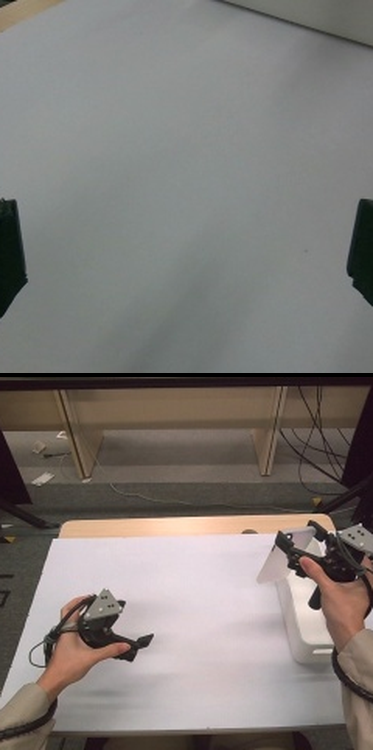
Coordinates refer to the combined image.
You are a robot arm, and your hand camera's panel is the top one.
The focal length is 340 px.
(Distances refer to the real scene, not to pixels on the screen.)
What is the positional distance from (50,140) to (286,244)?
17.7 centimetres

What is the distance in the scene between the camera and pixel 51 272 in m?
0.178

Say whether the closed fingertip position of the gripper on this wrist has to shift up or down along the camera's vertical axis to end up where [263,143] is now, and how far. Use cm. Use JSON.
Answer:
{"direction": "up", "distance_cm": 3.7}

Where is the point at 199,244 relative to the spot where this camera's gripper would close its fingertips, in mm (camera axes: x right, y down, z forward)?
(7, 27, 82)

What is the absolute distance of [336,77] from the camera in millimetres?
303

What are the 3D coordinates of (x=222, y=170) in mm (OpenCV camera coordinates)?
(24, -11, 232)

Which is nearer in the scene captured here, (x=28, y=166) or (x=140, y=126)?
(x=28, y=166)

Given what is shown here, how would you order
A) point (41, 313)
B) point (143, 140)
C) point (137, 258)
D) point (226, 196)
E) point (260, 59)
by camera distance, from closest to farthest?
point (41, 313)
point (137, 258)
point (226, 196)
point (143, 140)
point (260, 59)

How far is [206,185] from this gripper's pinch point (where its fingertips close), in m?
0.111

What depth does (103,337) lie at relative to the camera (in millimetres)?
160

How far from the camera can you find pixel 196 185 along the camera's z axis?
22.2 centimetres

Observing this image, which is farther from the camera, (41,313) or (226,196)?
(226,196)

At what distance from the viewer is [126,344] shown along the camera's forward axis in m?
0.159

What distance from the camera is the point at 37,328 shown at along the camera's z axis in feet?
0.524

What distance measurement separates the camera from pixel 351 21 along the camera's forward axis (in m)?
0.314

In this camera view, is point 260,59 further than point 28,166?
Yes

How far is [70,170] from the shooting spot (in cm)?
22.5

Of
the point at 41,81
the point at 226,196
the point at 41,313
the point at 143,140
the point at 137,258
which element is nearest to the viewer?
the point at 41,313

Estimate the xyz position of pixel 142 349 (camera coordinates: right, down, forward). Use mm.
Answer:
(-21, 77, 158)

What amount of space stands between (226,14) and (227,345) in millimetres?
335

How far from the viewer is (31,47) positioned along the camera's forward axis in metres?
0.320

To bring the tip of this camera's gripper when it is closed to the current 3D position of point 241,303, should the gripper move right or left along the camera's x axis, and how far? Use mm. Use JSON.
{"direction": "right", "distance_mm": 27}

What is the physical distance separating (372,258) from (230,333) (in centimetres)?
9.7

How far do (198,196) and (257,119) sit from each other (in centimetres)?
9.0

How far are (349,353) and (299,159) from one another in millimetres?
124

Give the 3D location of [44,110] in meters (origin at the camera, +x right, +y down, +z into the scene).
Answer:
(-0.115, -0.061, 0.262)

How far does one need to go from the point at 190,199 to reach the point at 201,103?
0.097m
